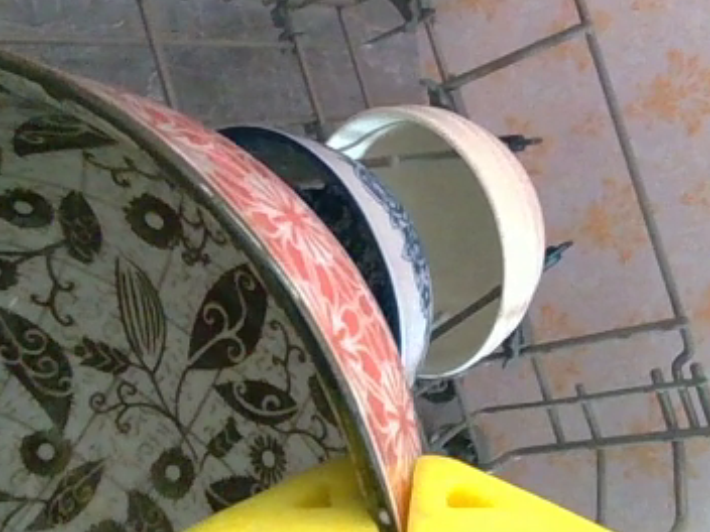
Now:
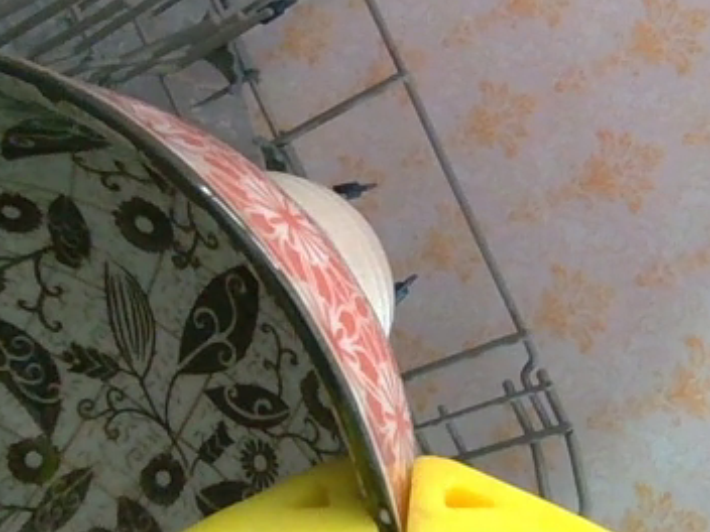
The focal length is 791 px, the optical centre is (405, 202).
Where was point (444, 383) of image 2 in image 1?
[586, 362]
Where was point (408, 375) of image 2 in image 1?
[546, 349]
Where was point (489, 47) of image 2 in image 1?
[683, 13]
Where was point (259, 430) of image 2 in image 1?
moved
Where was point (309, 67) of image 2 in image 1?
[486, 21]
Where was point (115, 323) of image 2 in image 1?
moved
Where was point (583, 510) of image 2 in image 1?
out of view
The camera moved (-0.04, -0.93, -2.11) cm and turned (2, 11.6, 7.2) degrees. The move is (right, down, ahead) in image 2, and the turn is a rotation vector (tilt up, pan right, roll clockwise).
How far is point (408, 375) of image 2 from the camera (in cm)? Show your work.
In image 1: (546, 349)
Lens distortion: small
Without the rotation = (546, 349) rotated by (-2, -11.6, -7.2) degrees = (404, 366)
Disparity in y = 366 - 375 = -9 px, too small to triangulate
Depth by eye ≈ 55.3 cm
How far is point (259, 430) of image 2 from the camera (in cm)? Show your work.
In image 1: it moved, so can't triangulate
Depth by eye ≈ 13.6 cm
